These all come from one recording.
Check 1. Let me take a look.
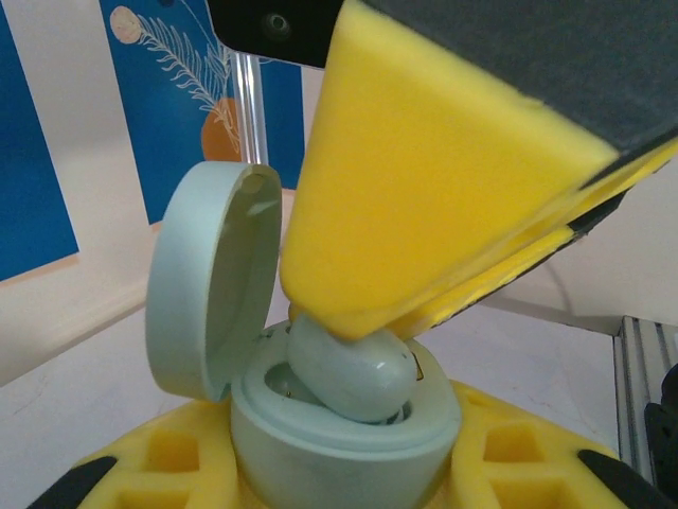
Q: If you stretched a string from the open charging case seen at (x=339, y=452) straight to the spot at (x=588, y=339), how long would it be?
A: 67.4 centimetres
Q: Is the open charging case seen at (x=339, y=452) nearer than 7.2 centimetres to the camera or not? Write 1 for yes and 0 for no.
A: 1
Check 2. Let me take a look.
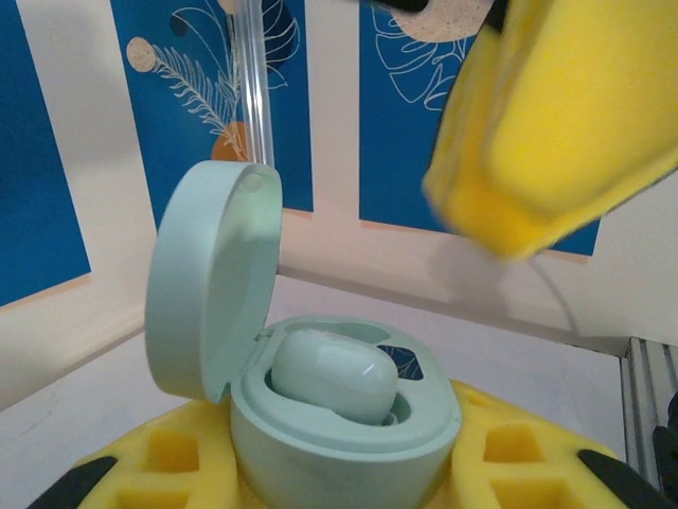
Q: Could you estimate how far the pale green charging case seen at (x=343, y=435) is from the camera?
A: 5.5 centimetres
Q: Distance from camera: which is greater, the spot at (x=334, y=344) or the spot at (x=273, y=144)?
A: The spot at (x=273, y=144)
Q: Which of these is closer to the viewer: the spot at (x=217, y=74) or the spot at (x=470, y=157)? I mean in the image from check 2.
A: The spot at (x=470, y=157)
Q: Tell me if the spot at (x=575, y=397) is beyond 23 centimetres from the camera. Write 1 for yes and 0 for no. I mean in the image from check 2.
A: 1
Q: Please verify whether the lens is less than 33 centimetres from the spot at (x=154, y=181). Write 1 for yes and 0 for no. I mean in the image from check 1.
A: 0
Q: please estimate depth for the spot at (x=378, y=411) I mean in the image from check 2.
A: 6.4 centimetres
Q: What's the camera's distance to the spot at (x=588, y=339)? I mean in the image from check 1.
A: 61.0 centimetres
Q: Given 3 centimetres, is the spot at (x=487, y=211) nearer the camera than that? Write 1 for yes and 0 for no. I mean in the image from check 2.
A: 0
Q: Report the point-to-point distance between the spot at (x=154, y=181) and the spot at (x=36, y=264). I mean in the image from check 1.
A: 22.2 centimetres
